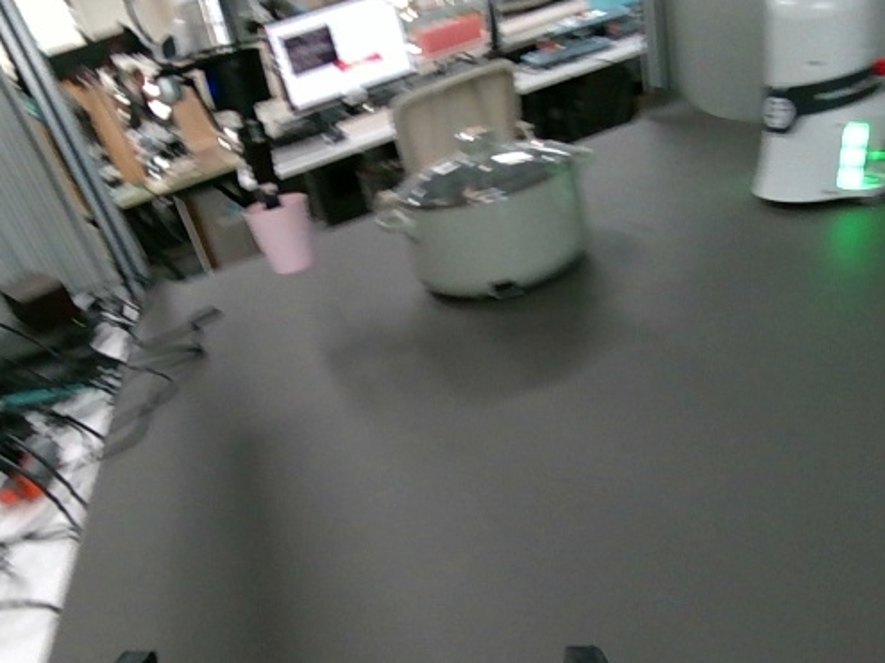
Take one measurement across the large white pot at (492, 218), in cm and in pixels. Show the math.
True size ≈ 20.9 cm
Opposite edges: (479, 296), (486, 133)
Size in the image = √((486 − 479)² + (296 − 133)²) = 163 px
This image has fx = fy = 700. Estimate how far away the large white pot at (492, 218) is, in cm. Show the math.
Distance from the camera = focal length × true size ÷ size in the image = 700 × 20.9 ÷ 163 = 89.8 cm
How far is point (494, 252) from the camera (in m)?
0.868
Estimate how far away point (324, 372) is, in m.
0.876
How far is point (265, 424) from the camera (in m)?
0.809
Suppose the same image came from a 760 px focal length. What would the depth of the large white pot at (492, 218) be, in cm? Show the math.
Distance from the camera = focal length × true size ÷ size in the image = 760 × 20.9 ÷ 163 = 97.4 cm
